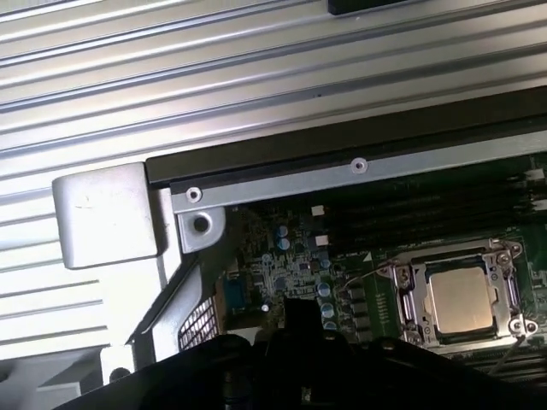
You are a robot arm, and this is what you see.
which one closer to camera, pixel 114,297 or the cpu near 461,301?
The closer one is pixel 114,297.
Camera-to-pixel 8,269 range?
It's about 288 millimeters away.
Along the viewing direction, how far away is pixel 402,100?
Roughly 266 millimeters from the viewpoint.
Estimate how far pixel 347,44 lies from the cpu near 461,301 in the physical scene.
Approximately 213 millimeters.
